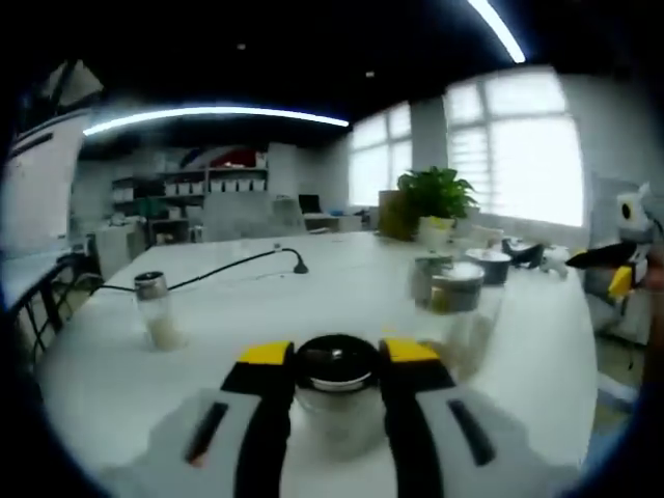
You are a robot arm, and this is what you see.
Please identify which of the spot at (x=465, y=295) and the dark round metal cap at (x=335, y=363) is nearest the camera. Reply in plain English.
Pretty sure it's the dark round metal cap at (x=335, y=363).
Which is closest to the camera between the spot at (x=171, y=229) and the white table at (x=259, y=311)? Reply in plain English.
Going with the white table at (x=259, y=311).
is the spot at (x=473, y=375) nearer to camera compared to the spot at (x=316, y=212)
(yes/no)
Yes.
